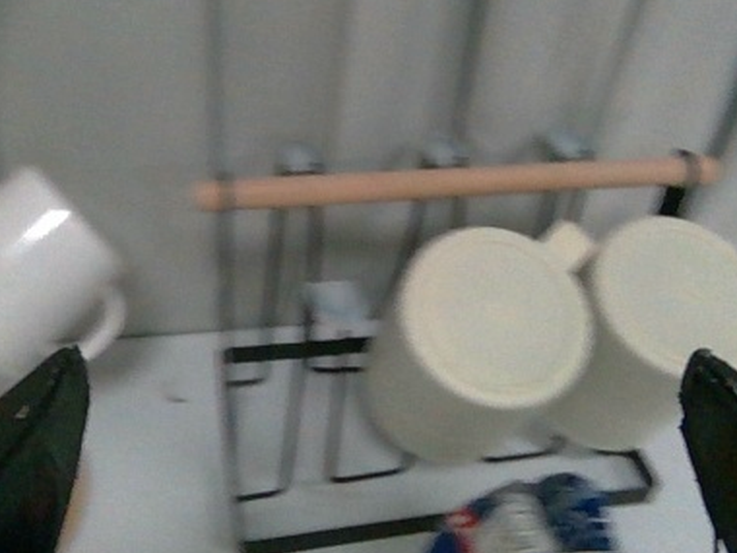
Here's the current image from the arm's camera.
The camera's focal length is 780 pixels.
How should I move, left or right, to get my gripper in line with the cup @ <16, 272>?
left

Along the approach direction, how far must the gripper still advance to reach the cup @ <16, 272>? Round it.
17 centimeters

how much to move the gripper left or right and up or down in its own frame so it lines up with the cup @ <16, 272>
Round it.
left by 12 centimeters and down by 11 centimeters

